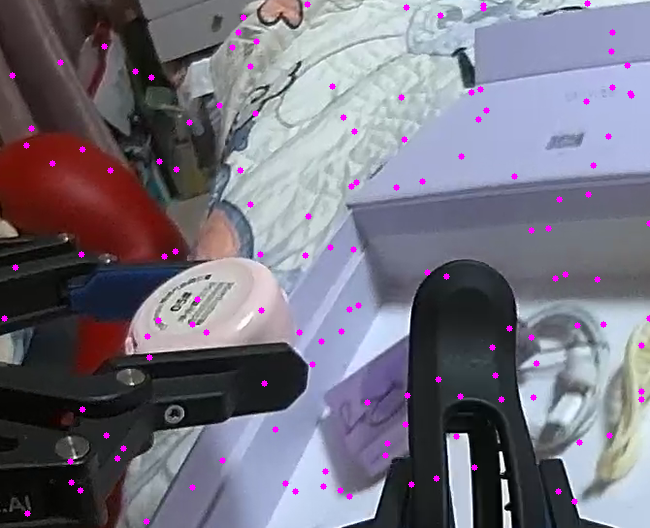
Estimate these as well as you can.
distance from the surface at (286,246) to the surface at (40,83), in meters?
about 1.254m
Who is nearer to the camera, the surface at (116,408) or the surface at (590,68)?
the surface at (116,408)
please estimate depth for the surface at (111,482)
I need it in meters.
about 0.111m
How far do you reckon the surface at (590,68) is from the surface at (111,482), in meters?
about 0.432m
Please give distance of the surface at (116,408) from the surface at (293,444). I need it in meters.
about 0.154m
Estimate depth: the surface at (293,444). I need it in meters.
about 0.265m
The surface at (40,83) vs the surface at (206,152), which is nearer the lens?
the surface at (40,83)
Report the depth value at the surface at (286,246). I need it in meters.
about 0.398m
